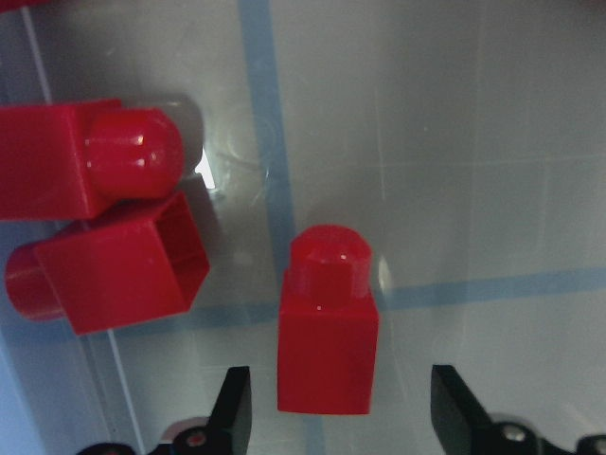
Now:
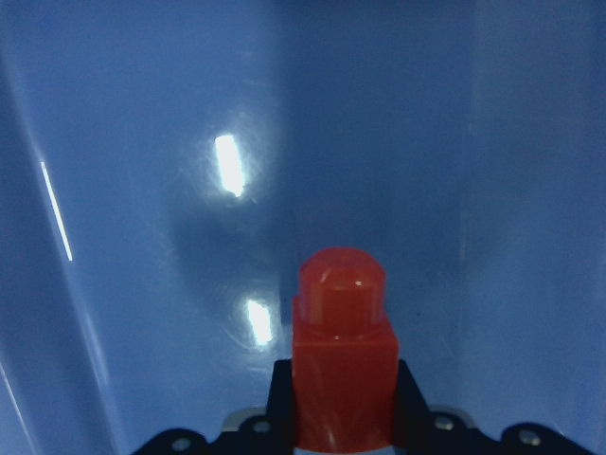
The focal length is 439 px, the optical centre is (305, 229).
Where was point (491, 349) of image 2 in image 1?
out of view
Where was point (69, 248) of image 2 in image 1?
out of view
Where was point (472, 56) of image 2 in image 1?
out of view
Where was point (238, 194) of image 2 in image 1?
out of view
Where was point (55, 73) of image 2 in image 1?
out of view
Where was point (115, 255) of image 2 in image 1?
out of view
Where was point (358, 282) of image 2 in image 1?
moved
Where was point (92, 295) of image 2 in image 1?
out of view
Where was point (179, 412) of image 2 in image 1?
out of view
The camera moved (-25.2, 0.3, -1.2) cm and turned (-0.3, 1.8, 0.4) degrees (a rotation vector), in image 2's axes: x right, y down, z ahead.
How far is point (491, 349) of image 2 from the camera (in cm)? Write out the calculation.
In image 1: out of view, so can't triangulate
Depth by eye ~ 18.1 cm
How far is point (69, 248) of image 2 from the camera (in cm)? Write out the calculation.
In image 1: out of view, so can't triangulate
Depth by eye ~ 15.7 cm
